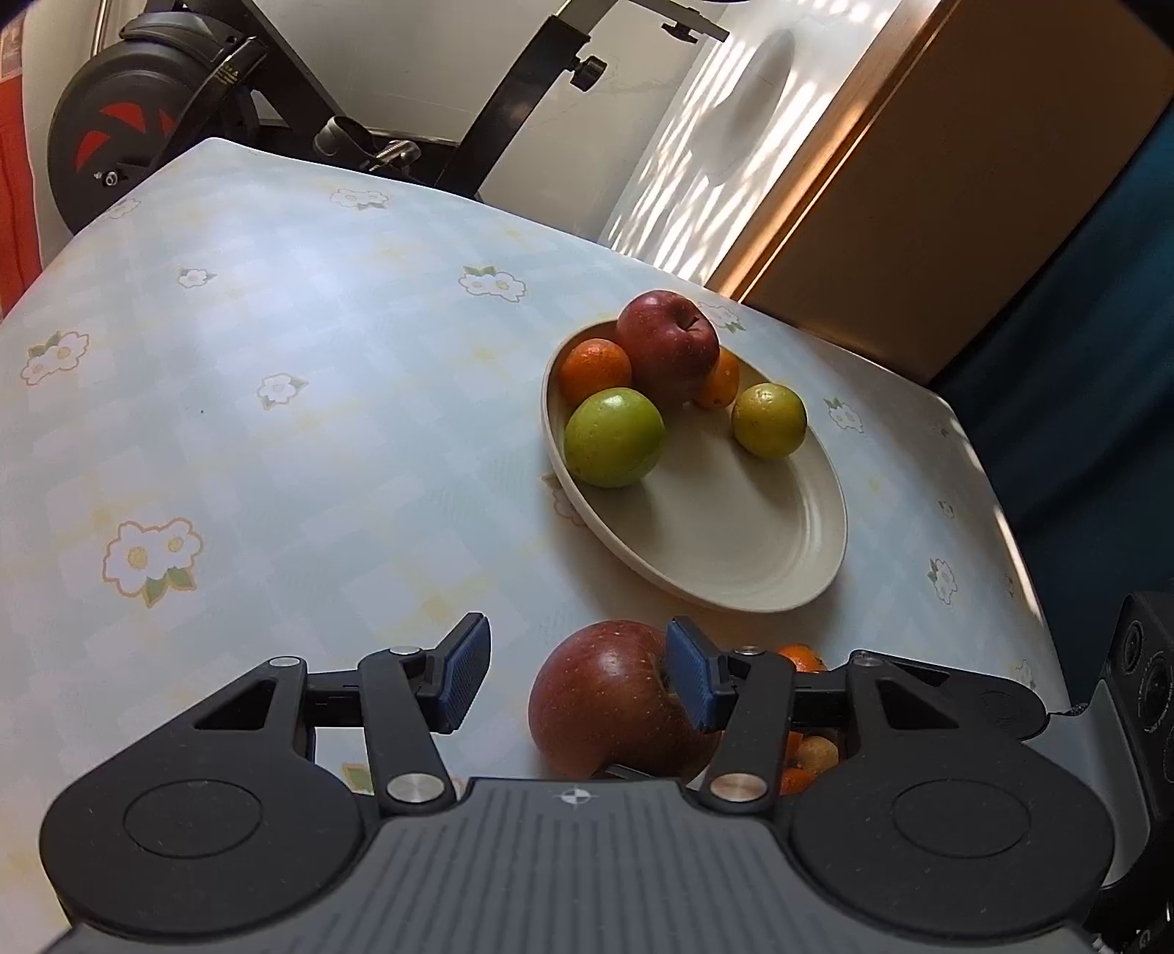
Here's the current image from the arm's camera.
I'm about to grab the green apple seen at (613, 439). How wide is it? Around 4.7 centimeters, I'd say.
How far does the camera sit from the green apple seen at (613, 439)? I'd say 24.2 centimeters.
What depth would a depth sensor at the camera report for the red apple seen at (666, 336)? Somewhere near 27.5 centimeters.
